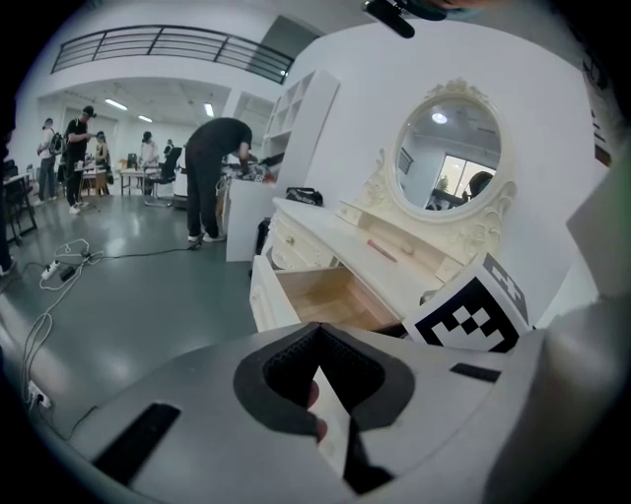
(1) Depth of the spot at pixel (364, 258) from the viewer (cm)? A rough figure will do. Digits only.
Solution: 35
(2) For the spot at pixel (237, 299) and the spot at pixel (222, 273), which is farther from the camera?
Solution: spot at pixel (222, 273)
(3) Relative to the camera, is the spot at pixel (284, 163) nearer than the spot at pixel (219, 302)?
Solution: no
